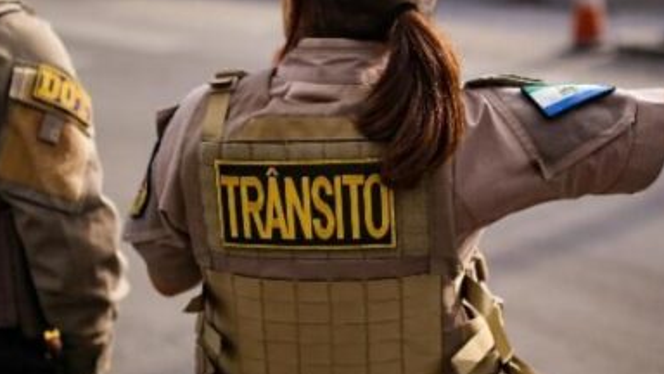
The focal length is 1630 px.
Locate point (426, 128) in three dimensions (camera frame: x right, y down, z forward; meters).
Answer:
(0.13, -0.08, 2.21)

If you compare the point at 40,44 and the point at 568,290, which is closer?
the point at 40,44

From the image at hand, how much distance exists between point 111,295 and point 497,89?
1.00m

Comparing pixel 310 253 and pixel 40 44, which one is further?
pixel 40 44

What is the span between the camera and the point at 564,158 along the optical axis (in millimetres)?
2301

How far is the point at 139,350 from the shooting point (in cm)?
642

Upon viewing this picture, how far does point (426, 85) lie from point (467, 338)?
1.27 feet

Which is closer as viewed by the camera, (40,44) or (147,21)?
(40,44)

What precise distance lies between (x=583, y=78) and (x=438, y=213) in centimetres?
1135

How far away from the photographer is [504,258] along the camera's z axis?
761cm

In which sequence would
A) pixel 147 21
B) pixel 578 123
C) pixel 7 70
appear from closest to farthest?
pixel 578 123
pixel 7 70
pixel 147 21

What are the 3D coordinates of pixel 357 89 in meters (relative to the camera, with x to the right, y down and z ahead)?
(0.04, -0.14, 2.31)

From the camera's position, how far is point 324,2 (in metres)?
2.34

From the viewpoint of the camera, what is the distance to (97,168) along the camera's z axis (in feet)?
9.97

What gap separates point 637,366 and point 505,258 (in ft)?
5.27

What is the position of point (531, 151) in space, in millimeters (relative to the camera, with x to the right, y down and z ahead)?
(282, -50, 2301)

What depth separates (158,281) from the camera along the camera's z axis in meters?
2.62

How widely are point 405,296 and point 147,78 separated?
36.2ft

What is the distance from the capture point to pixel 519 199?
2322 millimetres

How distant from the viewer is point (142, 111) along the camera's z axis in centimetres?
1159

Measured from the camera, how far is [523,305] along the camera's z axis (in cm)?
687

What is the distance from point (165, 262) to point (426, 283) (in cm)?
46

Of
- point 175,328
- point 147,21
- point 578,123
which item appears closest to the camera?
point 578,123
